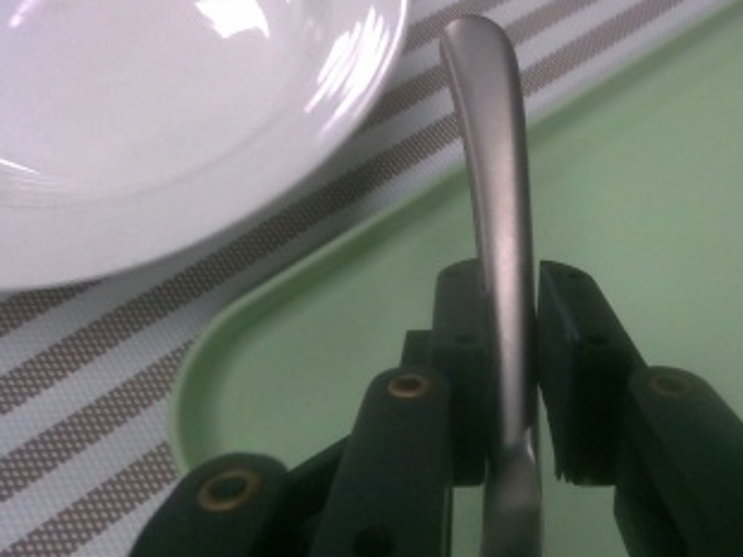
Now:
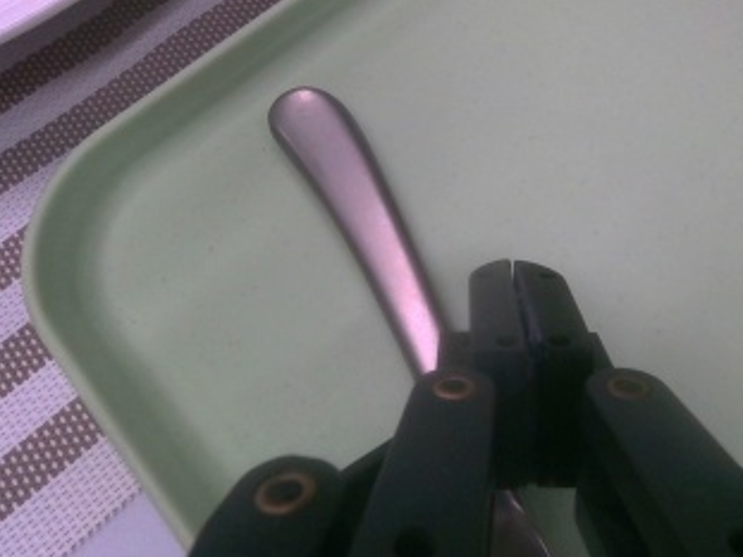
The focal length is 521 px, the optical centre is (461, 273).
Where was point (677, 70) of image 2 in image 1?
[677, 294]
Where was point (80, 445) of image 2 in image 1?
hidden
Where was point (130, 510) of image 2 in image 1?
out of view
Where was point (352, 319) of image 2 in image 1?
hidden
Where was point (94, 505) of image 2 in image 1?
out of view
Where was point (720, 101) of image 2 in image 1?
[708, 324]
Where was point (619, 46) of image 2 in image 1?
[635, 269]
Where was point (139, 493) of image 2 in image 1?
out of view
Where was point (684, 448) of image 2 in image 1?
on the gripper
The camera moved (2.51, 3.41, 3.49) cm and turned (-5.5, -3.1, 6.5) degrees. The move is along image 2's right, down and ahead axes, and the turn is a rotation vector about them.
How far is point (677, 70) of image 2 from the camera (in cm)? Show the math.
In image 1: (677, 294)
Lens distortion: small
Corrected for the turn = (677, 294) rotated by (5.5, 3.1, -6.5) degrees = (710, 217)
Disparity in y = 217 − 70 = 147 px
Pixels from centre = 217 − 273 = -56 px
Depth = (focal length × move down − pixels from centre × move ahead) / disparity = (521 × 3.41 − (-56) × 3.49) / 147 = (1776.61 − (-195.44)) / 147 = 1972.05 / 147 = 13.4 cm
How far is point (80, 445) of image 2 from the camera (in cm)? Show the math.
In image 1: hidden, so can't triangulate
Estimated depth ≈ 11.1 cm
